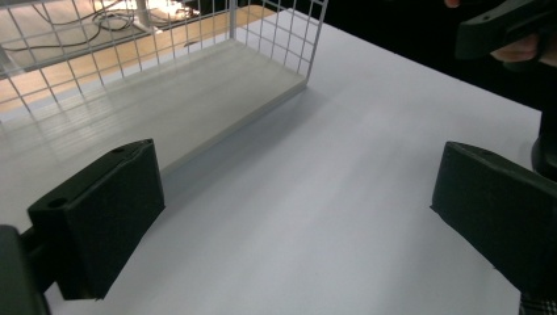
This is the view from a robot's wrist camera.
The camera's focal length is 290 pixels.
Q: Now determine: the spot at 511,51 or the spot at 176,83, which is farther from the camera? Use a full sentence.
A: Looking at the spot at 511,51 and the spot at 176,83, the one further back is the spot at 176,83.
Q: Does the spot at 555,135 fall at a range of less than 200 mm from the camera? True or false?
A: False
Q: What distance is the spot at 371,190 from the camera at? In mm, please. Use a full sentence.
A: The camera sees the spot at 371,190 at a depth of 299 mm.
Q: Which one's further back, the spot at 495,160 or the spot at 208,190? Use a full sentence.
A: From the camera's viewpoint, the farther of the spot at 495,160 and the spot at 208,190 is the spot at 208,190.
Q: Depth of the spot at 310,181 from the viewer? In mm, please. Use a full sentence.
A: The estimated depth of the spot at 310,181 from the camera is 297 mm.
